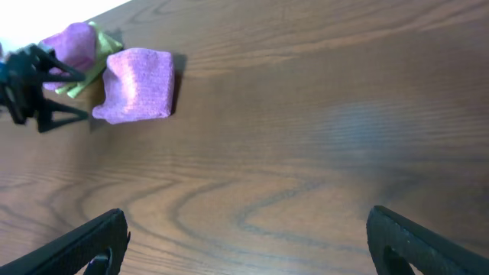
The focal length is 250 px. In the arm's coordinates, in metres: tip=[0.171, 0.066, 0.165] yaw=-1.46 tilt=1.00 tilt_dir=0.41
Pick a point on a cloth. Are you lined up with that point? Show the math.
Cloth: at (138, 75)
Spot straight below the gripper: (320, 253)
Offset right in the image: about -0.241 m
Offset up in the image: about 0.265 m
Image right, in the arm's axes = (cos(yaw), sin(yaw)) = (cos(-1.46), sin(-1.46)) = (0.111, -0.994)
Image up, in the arm's axes = (-sin(yaw), cos(yaw)) = (0.994, 0.111)
Move = offset right * image right + offset up * image up = -0.241 * (0.111, -0.994) + 0.265 * (0.994, 0.111) = (0.237, 0.269) m
New position = tip + move = (0.171, 0.066) + (0.237, 0.269) = (0.408, 0.335) m
Distance to move = sqrt(0.237^2 + 0.269^2) = 0.359 m
Lined up (within 0.02 m)? 0.359 >= 0.02, so no
